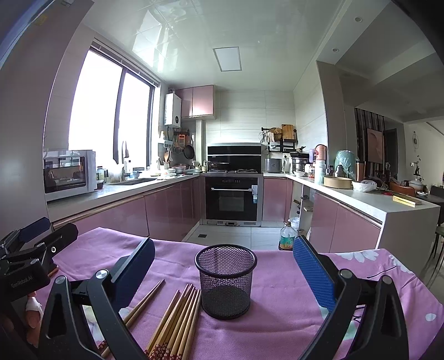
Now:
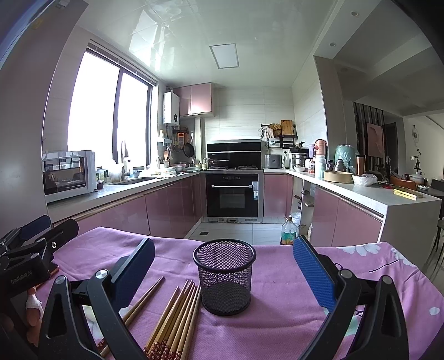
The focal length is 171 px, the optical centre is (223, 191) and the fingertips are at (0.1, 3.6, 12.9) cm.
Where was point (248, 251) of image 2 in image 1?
[249, 256]
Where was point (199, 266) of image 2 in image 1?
[201, 270]
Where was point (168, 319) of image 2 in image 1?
[168, 322]
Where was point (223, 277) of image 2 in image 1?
[225, 281]
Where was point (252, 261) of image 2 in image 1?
[252, 266]
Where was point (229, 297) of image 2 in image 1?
[229, 302]
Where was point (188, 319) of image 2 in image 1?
[188, 322]
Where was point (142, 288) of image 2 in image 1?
[142, 290]
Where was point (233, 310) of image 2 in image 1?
[233, 314]
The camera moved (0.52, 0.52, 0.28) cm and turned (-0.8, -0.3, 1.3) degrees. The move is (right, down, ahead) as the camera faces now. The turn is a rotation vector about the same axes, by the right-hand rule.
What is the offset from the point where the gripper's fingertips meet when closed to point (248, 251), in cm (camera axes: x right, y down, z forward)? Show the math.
Same point in image 1: (249, 256)
Lens distortion: small
With the camera's turn undone = (249, 256) rotated by (0.8, 0.3, -1.3) degrees = (251, 253)
Disparity in x = 251 - 248 = 3 px, too small to triangulate
Depth by eye ≈ 23.5 cm
Right of the camera ≈ 3.6 cm
Down from the camera ≈ 8.7 cm
Offset = (right, down, depth) - fingertips = (3.6, 8.7, 23.5) - (0.1, 3.6, 12.9) = (3.5, 5.1, 10.6) cm
Between the fingers? no
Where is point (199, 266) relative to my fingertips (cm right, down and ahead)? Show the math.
Same point in image 1: (201, 270)
Lens distortion: small
With the camera's turn undone = (201, 270) rotated by (0.8, 0.3, -1.3) degrees = (204, 268)
Disparity in x = 204 - 199 = 5 px, too small to triangulate
Depth by eye ≈ 19.6 cm
Right of the camera ≈ -2.9 cm
Down from the camera ≈ 9.3 cm
Offset = (right, down, depth) - fingertips = (-2.9, 9.3, 19.6) - (0.1, 3.6, 12.9) = (-3.0, 5.7, 6.7) cm
Between the fingers? no
